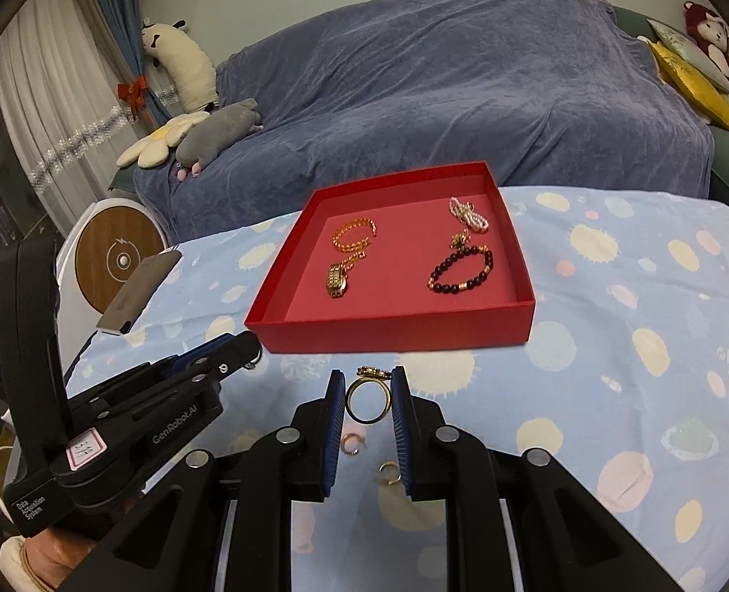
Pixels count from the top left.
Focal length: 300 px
camera-to-spot at (248,422) distance	24 centimeters
camera-to-spot at (570,91) distance	62 centimeters
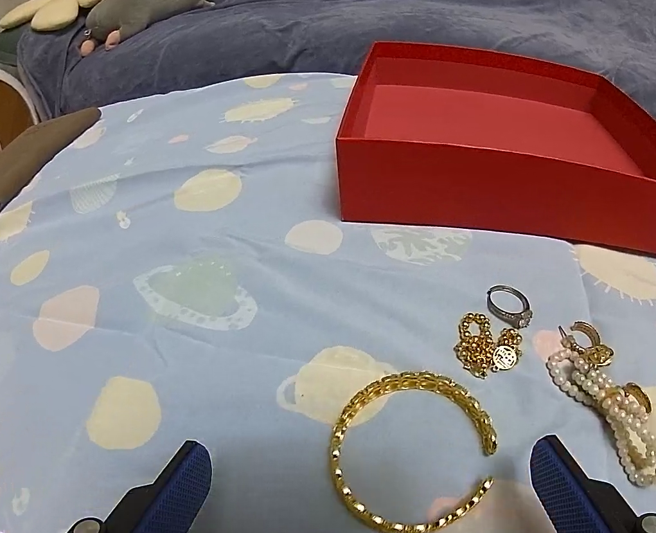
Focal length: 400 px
camera-to-spot at (88,130) distance	38 centimeters
camera-to-spot at (545,492) distance	9 centimeters
